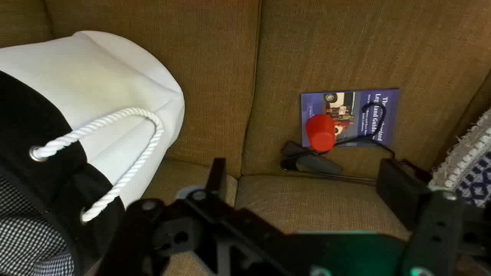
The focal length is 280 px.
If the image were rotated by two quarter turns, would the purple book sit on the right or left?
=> left
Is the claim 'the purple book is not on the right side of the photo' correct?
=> no
